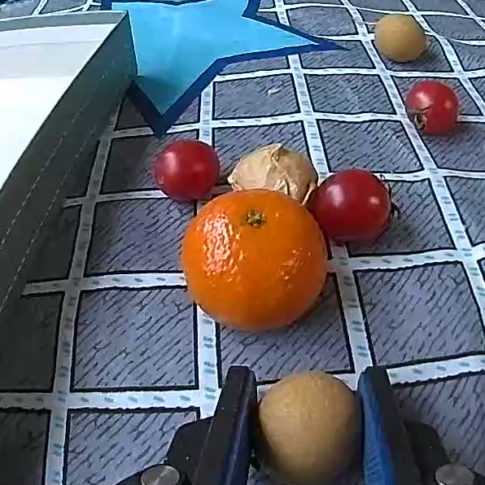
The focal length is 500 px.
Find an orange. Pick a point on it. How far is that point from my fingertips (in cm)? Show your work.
Where the fingertips would meet: pixel (303, 388), depth ≈ 13.1 cm
Orange: pixel (251, 251), depth ≈ 12.1 cm
Forward = object depth - fingertip depth = 12.1 - 13.1 = -1.0 cm
Right of the fingertips ≈ -1.3 cm
Down from the fingertips ≈ -3.6 cm
Straight-line distance = sqrt(forward^2 + right^2 + down^2) = sqrt((-1.0)^2 + (-1.3)^2 + (-3.6)^2) = 4.0 cm
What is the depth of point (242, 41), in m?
0.25
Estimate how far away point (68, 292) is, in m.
0.14
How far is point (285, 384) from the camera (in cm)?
11.0
